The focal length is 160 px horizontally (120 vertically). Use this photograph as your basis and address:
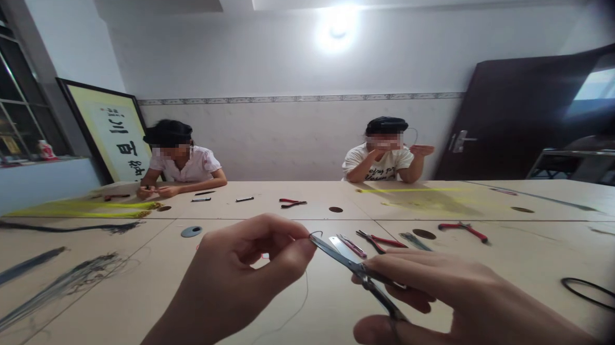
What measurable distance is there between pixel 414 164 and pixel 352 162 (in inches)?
12.70

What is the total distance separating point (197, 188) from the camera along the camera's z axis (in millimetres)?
839

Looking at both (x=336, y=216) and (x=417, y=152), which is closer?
(x=336, y=216)

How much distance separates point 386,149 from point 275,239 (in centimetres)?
94.8

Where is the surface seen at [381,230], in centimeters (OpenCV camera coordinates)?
(22.4, 24.5, 58.3)

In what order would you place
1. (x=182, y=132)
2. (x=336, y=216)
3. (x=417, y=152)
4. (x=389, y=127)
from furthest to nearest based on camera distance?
1. (x=389, y=127)
2. (x=417, y=152)
3. (x=182, y=132)
4. (x=336, y=216)

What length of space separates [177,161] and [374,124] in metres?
1.242

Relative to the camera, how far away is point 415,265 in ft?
0.399

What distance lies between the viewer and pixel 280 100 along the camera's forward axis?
1849mm

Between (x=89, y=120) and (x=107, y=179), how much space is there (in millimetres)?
799

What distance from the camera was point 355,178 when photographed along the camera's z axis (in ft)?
3.731

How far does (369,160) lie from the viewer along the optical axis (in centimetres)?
102.7

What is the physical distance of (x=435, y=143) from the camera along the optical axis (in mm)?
2388

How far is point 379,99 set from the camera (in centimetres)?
202.2

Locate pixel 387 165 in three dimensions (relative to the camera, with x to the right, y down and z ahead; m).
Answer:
(0.522, -0.067, 1.258)

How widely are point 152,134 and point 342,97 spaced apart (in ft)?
6.175

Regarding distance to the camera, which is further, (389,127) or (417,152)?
(389,127)

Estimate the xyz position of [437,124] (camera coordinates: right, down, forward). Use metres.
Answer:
(1.430, -0.720, 2.230)

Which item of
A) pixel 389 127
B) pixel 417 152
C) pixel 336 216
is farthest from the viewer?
pixel 389 127

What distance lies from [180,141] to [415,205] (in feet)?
4.032

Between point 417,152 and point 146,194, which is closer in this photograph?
point 146,194

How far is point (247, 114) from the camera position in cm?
187.1

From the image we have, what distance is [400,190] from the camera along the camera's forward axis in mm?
1009
